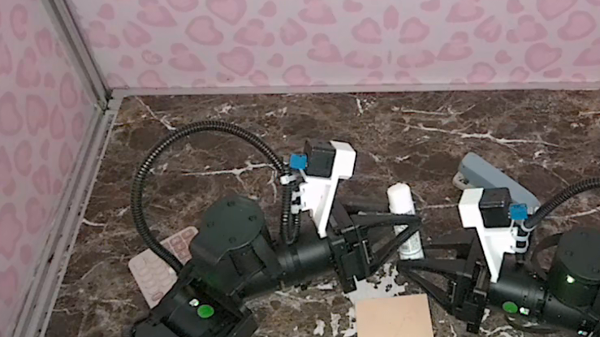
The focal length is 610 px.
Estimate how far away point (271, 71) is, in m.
1.235
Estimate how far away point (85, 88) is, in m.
1.218
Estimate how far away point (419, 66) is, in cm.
123.3
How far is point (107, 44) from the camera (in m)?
1.184
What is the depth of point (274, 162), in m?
0.593
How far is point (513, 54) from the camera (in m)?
1.211
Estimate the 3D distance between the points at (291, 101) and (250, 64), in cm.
11.2
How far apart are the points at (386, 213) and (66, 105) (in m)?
0.787
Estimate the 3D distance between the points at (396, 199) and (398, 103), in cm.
59.0
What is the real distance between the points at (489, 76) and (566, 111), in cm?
16.9
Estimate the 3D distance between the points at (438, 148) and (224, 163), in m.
0.400
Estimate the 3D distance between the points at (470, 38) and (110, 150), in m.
0.719
